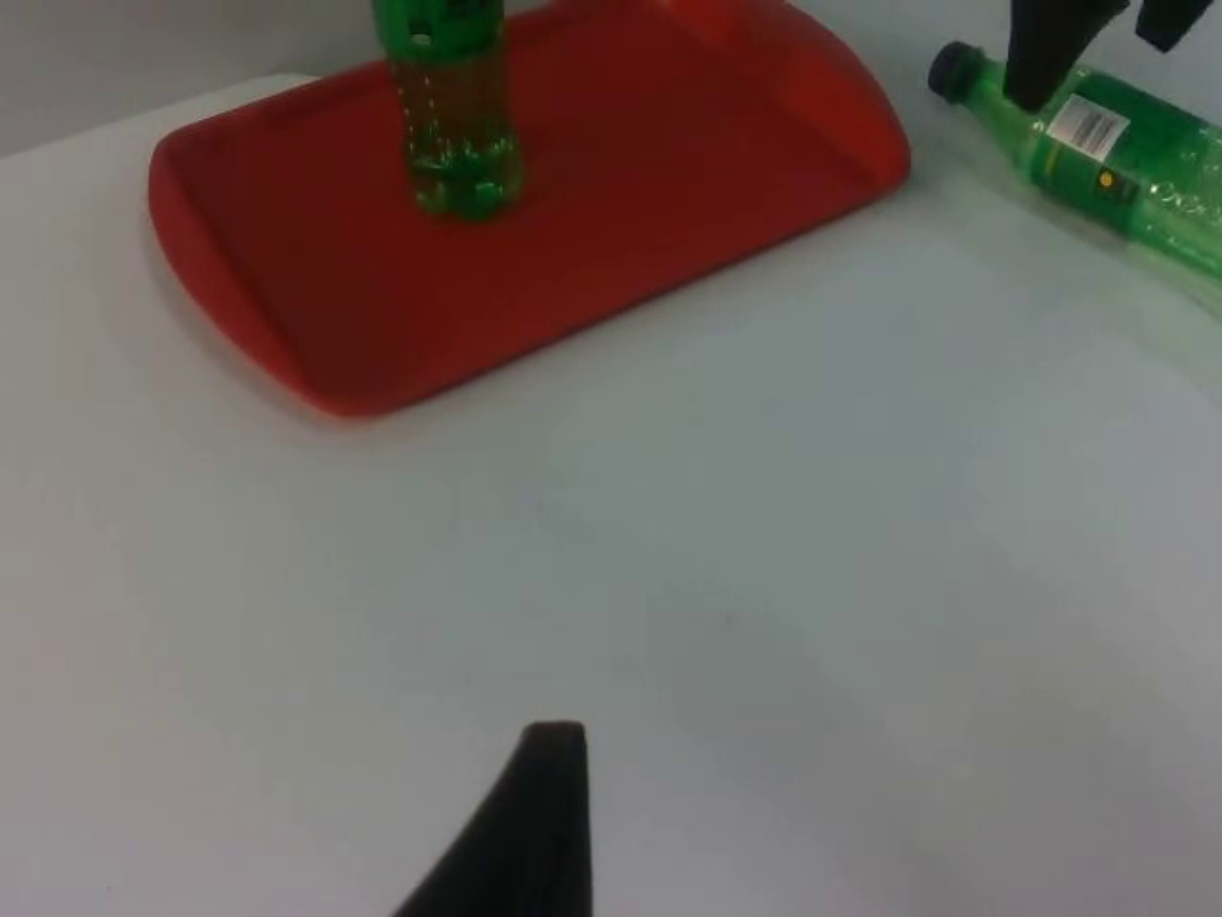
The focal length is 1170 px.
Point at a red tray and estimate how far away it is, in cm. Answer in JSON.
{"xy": [697, 132], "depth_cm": 66.2}
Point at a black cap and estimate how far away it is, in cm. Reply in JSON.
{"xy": [957, 65], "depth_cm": 63.5}
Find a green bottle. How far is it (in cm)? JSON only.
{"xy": [1117, 153], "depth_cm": 56.7}
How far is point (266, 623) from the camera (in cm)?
45.9
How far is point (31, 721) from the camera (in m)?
0.433
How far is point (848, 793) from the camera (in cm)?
41.1
